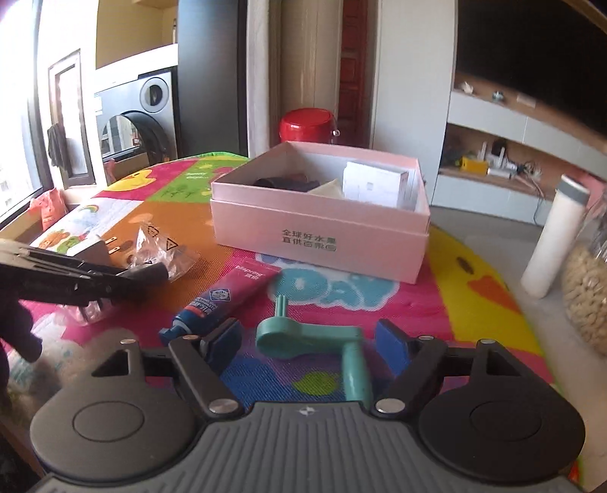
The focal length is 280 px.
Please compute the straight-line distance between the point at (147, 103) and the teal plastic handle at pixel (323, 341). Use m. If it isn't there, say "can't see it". 1.480
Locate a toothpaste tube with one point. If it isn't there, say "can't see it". (224, 300)
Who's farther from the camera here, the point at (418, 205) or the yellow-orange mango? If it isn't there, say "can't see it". can't see it
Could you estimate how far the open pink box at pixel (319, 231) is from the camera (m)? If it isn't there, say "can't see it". 0.239
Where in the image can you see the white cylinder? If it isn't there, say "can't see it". (550, 242)
